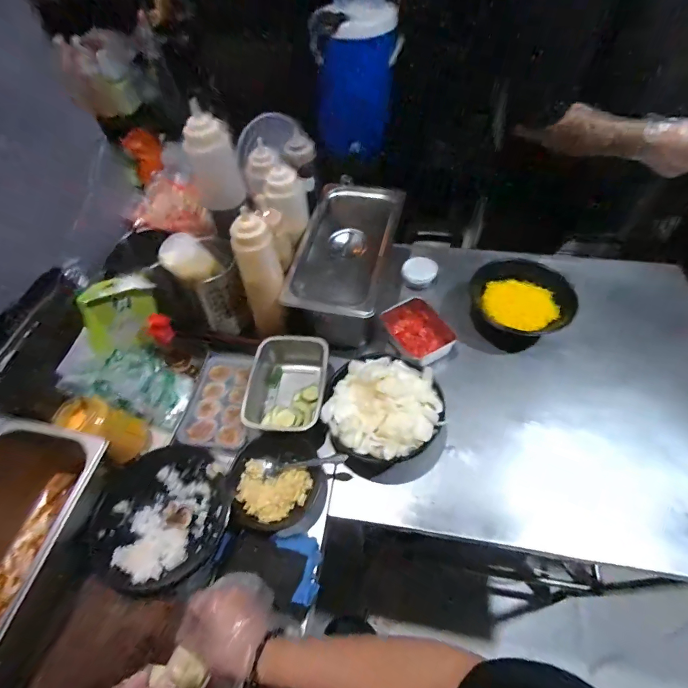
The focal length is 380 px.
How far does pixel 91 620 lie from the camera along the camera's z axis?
48.7 centimetres

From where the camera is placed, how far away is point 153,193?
2.599ft

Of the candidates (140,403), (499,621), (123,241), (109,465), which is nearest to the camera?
(109,465)

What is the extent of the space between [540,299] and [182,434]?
2.440 feet

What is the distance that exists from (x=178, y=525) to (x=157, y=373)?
10.19 inches

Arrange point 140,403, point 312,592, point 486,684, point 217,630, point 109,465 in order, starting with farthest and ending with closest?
point 140,403 > point 109,465 > point 312,592 > point 217,630 > point 486,684

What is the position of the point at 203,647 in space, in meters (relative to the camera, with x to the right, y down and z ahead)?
(-0.149, 0.323, 0.404)

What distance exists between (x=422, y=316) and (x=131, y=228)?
605mm

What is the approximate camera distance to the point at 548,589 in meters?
1.126

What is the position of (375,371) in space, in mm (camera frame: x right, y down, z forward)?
(51, 45, 623)

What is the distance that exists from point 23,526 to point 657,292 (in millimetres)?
1256

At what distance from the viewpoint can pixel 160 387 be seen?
0.688m

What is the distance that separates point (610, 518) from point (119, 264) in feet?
3.208

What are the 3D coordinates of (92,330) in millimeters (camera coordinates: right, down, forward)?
(-391, -21, 591)

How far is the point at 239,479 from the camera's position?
0.602 meters

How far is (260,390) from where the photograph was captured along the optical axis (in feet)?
2.334

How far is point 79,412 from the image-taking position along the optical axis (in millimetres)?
600

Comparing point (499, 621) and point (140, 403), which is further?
point (499, 621)

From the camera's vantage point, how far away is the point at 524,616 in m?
1.127

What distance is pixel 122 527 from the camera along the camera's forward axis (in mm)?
565

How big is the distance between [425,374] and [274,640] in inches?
16.23

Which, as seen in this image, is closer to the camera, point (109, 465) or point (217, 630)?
point (217, 630)

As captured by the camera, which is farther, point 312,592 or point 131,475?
point 131,475
